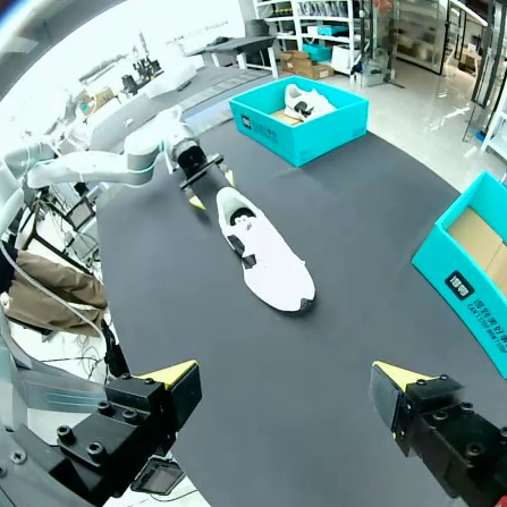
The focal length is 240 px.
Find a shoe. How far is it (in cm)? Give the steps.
Position in the image: (277, 277)
Edge pixels: (243, 266), (280, 235)
Size in the image = √((280 - 243)² + (266 - 235)²) = 48 px
True size ≈ 9.5 cm
Distance = focal length · true size / size in the image = 240 · 9.5 / 48 = 47.5 cm
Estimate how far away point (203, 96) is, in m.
1.04
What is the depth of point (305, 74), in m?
2.53
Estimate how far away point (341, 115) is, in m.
0.54
